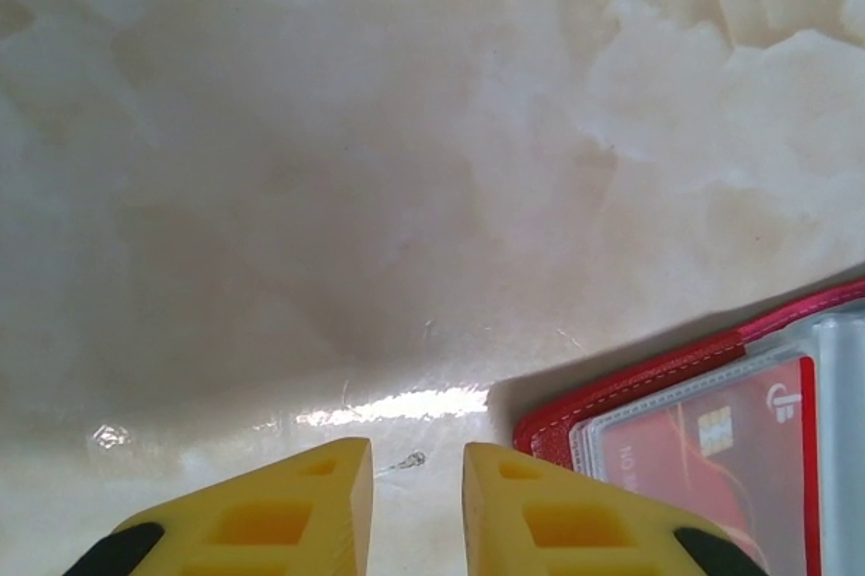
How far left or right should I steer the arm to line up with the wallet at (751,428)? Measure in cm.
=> right 7.6 cm
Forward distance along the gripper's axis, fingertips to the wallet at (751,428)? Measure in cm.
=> 3.0 cm
